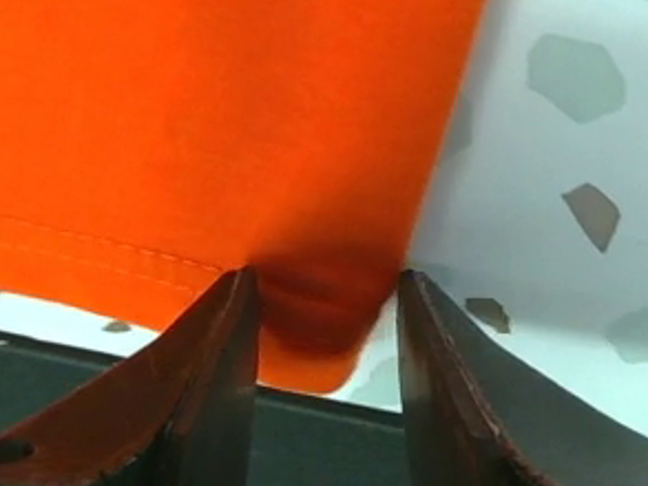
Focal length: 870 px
Between the surface at [454, 146] and the surface at [178, 341], the more distant from the lens is the surface at [454, 146].
A straight line from the surface at [405, 85] to the surface at [381, 367] would be 6.7 centimeters long.
The distance from the camera to the surface at [74, 91] comes out to 13.7 centimeters.
Measured from the camera, the farther of the surface at [405, 85] and the surface at [602, 381] is the surface at [602, 381].
Looking through the camera, the surface at [580, 215] is about 13.9 centimeters away.
From the viewpoint of this photo, the surface at [381, 367] is 17.2 centimeters away.
